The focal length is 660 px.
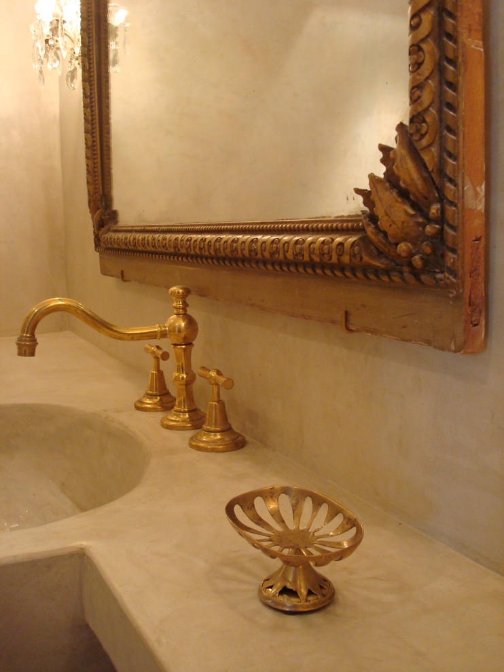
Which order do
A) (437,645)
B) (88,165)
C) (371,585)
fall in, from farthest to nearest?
(88,165)
(371,585)
(437,645)

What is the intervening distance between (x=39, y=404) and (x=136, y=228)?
336mm

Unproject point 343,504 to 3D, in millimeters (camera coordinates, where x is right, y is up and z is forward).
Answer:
(95, -175, 690)

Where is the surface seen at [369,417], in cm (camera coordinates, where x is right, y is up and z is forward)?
(12, -8, 67)

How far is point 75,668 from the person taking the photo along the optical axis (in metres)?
0.65

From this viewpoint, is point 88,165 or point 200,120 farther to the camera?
point 88,165

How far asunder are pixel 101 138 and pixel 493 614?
1117 mm

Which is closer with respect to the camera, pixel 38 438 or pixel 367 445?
pixel 367 445

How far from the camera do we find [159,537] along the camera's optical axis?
616mm

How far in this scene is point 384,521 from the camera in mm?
643

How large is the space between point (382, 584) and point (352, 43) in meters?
0.48

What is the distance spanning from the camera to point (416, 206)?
526 millimetres

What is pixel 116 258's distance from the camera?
4.13ft

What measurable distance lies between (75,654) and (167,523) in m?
0.15

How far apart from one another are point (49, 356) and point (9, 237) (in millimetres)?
418

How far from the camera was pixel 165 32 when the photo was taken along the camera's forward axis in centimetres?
102

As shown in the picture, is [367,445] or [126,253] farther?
[126,253]

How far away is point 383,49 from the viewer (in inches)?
22.9

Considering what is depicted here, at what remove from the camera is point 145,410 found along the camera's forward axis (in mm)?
1023

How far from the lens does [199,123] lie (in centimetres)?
93

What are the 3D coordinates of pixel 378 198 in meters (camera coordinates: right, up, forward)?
(0.10, 0.11, 0.55)

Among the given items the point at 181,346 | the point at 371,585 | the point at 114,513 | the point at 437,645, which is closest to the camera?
the point at 437,645

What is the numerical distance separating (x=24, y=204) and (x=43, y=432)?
807 millimetres
